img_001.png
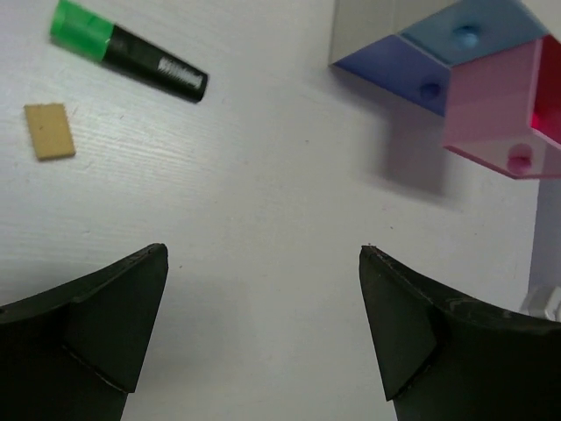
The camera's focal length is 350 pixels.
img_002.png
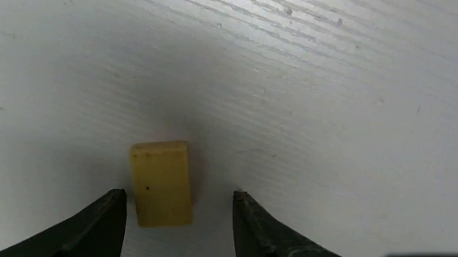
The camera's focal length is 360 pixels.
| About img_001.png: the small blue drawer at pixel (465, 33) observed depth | 257 millimetres |
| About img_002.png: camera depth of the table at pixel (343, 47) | 131 millimetres |
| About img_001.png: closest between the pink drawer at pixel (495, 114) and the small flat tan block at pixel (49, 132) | the small flat tan block |
